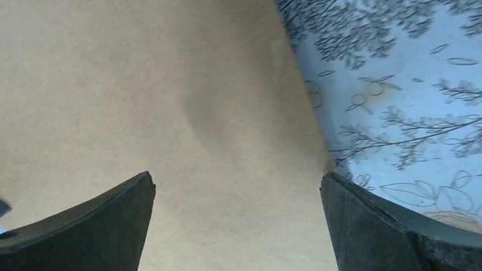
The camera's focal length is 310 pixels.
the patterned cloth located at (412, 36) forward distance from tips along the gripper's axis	27 millimeters
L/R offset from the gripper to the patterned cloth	70 millimeters right
